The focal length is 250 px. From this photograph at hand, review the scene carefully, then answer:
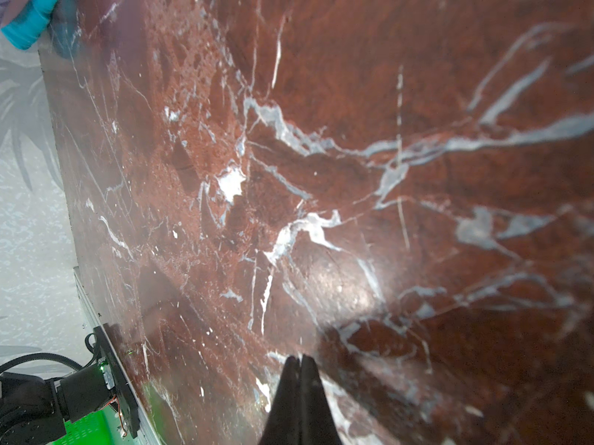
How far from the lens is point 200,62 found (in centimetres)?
11.9

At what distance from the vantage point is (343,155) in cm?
7.7

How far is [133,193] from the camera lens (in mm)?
214

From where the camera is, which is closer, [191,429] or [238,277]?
[238,277]

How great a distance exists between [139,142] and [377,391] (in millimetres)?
208

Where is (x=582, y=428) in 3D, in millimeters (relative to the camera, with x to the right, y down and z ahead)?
(59, 40, 51)

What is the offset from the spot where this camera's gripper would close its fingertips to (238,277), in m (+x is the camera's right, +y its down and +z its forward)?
(-0.029, -0.025, 0.034)

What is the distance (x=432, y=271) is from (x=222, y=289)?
0.110 m

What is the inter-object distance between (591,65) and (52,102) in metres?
0.601

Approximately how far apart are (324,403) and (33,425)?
0.479m

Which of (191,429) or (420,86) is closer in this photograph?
(420,86)

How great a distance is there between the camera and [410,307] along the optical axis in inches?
2.81

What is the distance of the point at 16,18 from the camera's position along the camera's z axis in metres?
0.300

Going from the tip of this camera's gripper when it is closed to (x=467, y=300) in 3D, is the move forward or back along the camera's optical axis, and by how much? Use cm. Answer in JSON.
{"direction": "back", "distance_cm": 3.3}

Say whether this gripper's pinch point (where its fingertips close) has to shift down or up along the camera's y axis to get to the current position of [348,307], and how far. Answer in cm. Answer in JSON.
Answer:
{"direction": "up", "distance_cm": 2.4}

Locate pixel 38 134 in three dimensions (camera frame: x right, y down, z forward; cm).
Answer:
(-51.5, -16.6, 50.0)

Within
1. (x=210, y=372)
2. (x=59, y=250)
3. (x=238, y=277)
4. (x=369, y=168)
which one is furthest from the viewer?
(x=59, y=250)

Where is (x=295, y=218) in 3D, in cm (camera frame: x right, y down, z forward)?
(-0.1, -0.1, 9.5)

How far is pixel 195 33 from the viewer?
117 mm

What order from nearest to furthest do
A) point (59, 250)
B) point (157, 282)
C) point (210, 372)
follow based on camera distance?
point (210, 372)
point (157, 282)
point (59, 250)

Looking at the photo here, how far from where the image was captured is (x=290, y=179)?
0.307ft

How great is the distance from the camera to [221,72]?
0.110m

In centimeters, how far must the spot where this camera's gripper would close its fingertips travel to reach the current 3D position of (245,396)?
7.3

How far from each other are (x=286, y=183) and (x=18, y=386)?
0.498m

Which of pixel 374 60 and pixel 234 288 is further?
pixel 234 288

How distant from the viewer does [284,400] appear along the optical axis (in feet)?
0.232

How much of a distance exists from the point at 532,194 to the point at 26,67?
0.735m
